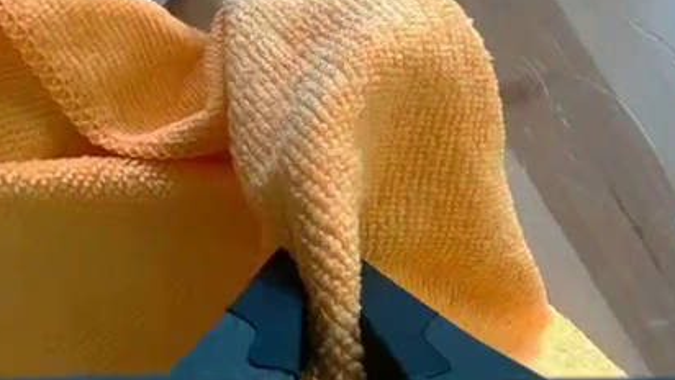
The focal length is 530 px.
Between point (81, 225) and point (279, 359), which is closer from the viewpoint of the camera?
point (279, 359)

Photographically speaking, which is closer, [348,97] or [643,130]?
[348,97]

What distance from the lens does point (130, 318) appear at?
12.8 centimetres

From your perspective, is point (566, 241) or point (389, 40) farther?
point (566, 241)

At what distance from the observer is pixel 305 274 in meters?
0.086

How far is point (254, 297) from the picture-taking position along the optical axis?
0.079 meters

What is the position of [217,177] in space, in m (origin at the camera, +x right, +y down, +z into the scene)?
(-0.027, -0.003, 0.117)

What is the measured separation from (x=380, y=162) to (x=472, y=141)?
0.072 ft

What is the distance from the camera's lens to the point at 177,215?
119 millimetres

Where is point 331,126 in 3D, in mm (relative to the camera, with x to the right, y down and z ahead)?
(-1, -11, 92)

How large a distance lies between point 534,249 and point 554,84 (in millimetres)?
57

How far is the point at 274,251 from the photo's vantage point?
9.6cm

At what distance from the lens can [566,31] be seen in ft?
0.631

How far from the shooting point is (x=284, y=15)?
0.360 feet

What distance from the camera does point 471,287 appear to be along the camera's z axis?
0.134 m

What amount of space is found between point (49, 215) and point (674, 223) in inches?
7.88

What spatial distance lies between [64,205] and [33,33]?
4.1cm

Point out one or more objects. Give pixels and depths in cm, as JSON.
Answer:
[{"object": "cloth", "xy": [241, 131], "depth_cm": 10.0}]
